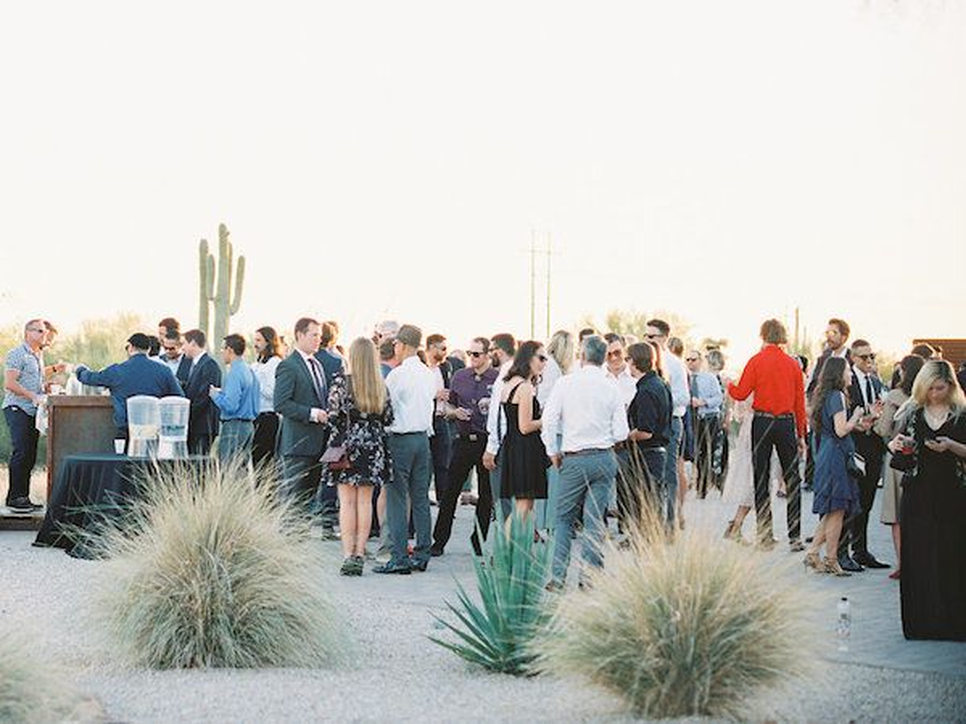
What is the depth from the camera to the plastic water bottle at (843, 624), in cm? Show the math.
Edge pixels: (843, 596), (843, 652)
Real span across the line of sight ≈ 32.9 cm
Span in the image = 652 - 596 = 56 px
Focal length ≈ 1670 px
Depth = focal length × real span / span in the image = 1670 × 32.9 / 56 = 981.1 cm
